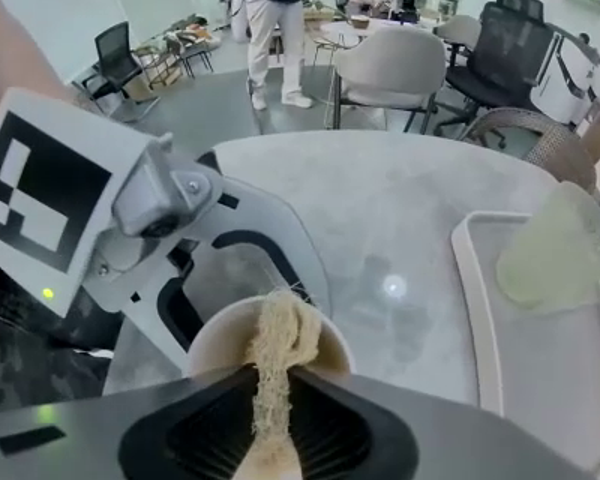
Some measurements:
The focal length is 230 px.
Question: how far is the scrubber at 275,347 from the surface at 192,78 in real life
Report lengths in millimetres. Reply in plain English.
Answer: About 3371 mm apart.

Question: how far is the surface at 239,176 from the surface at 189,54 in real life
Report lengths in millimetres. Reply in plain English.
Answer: About 3622 mm apart.

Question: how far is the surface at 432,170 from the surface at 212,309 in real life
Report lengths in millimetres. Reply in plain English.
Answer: About 319 mm apart.

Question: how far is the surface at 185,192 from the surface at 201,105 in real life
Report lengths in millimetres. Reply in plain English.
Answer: About 2342 mm apart.

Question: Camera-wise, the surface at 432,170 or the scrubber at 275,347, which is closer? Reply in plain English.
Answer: The scrubber at 275,347 is nearer the lens.

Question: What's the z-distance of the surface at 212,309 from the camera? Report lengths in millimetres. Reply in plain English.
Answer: 197 mm or so.

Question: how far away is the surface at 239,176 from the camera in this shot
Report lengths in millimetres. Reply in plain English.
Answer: Its depth is about 288 mm.

